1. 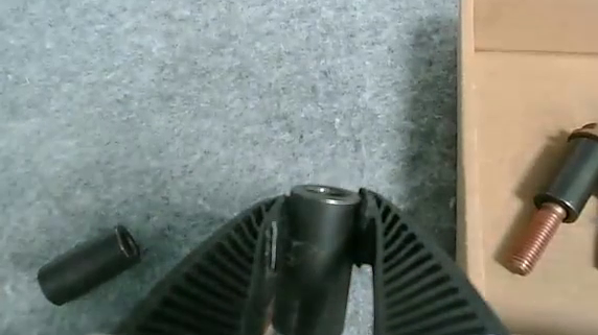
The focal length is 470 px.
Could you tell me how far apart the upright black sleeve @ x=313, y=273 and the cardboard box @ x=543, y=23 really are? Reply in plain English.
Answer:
17.7 cm
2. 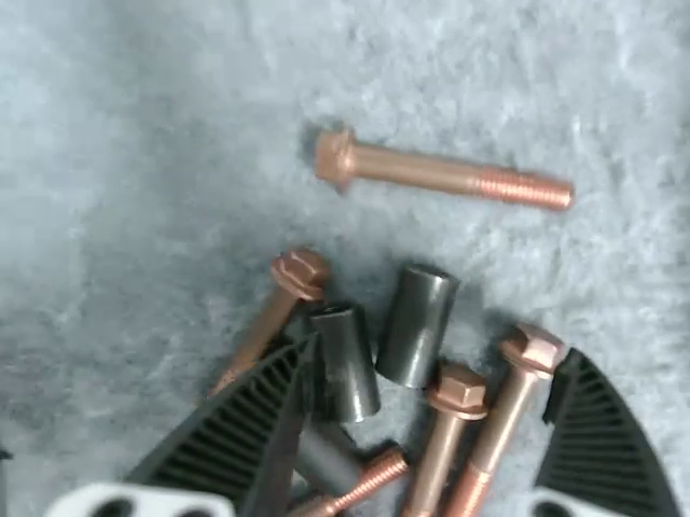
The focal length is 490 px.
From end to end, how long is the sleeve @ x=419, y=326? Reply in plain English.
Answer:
3.5 cm, roughly.
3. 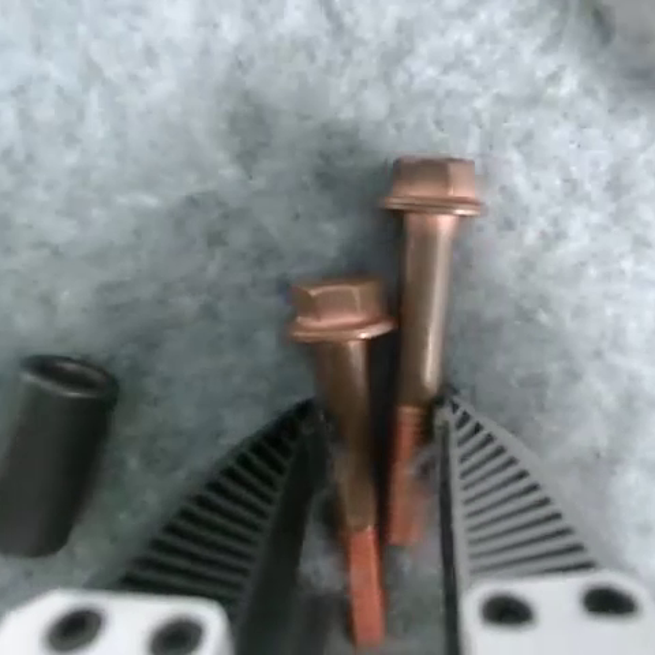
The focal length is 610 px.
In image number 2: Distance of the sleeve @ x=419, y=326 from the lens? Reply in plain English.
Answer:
I'd say 13.9 cm.
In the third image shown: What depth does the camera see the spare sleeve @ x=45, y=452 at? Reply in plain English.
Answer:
Roughly 10.8 cm from the viewpoint.
